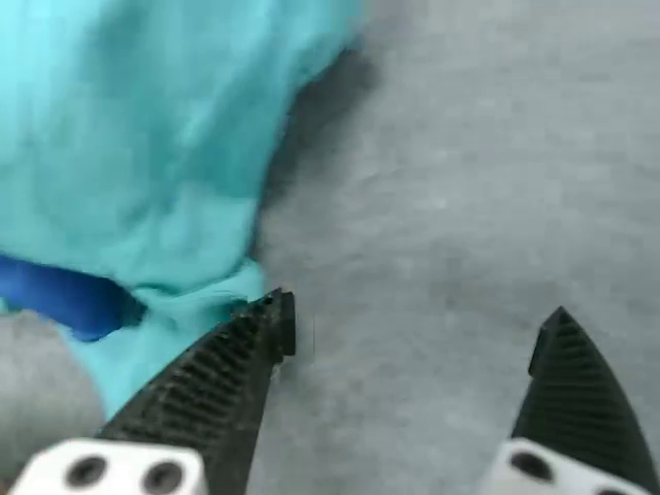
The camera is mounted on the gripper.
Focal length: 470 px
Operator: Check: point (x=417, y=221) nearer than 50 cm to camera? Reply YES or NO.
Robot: YES
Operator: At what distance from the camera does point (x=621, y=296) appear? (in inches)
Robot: 7.6
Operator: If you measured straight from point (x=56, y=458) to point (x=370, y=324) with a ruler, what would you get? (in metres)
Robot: 0.143
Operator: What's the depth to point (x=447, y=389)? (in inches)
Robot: 7.9
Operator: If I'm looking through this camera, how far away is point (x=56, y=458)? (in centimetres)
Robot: 7.3
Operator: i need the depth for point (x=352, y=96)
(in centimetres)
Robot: 20.0
